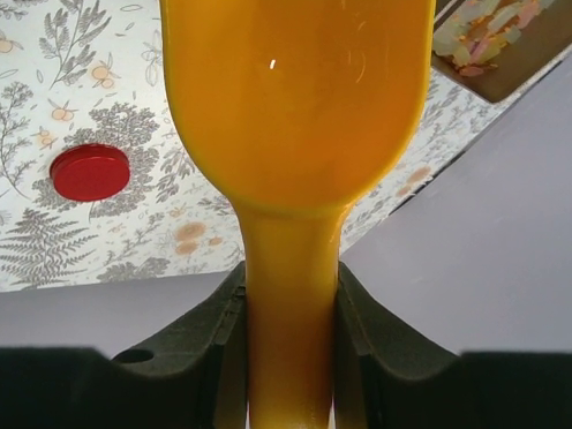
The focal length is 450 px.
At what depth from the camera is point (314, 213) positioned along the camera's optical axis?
10.2 centimetres

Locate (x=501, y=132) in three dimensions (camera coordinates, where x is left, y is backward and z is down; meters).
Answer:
(-0.326, -0.673, -0.125)

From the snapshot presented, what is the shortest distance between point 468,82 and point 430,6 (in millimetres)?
414

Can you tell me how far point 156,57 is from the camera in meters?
0.326

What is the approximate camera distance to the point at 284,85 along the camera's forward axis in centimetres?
10.0

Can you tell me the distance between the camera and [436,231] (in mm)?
754

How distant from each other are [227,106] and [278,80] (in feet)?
0.042

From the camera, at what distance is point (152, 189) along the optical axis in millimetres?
458

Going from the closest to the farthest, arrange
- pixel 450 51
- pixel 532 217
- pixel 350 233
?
pixel 450 51, pixel 532 217, pixel 350 233

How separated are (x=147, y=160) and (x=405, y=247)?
51.6 cm

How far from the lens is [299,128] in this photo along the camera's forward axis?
101mm

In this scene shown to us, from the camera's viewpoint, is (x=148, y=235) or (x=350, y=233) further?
(x=350, y=233)

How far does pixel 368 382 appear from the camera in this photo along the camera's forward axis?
0.064 m

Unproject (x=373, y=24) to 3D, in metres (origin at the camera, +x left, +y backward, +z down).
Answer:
(-0.019, -0.097, -0.041)

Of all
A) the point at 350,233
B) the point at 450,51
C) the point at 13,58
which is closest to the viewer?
the point at 13,58

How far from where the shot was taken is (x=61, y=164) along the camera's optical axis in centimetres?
36.8

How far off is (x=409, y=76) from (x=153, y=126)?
322mm

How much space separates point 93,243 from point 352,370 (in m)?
0.473

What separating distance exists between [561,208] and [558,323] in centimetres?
15.8

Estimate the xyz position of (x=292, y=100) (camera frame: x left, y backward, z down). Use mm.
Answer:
(-1, -100, -25)

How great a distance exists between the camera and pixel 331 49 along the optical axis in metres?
0.098

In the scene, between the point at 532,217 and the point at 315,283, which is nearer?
the point at 315,283

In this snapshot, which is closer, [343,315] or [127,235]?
[343,315]
